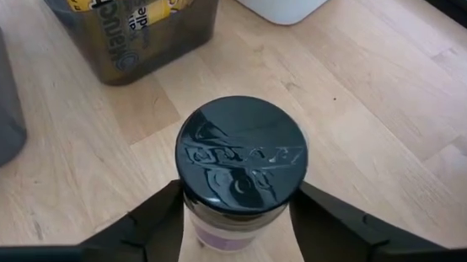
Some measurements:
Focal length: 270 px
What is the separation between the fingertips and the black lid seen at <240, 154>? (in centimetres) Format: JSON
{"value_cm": 2.6}
